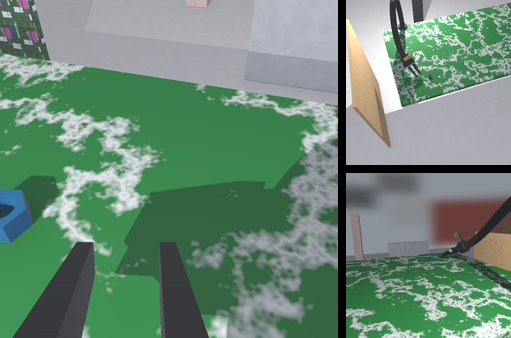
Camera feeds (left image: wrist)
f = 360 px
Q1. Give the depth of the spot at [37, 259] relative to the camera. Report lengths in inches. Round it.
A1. 7

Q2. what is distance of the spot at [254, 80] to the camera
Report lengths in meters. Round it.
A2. 1.87

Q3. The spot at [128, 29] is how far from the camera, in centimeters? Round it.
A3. 239

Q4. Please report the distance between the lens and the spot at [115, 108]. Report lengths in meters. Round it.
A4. 0.27

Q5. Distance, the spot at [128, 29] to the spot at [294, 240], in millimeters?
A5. 2428

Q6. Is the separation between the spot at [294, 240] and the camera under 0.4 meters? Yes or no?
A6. yes

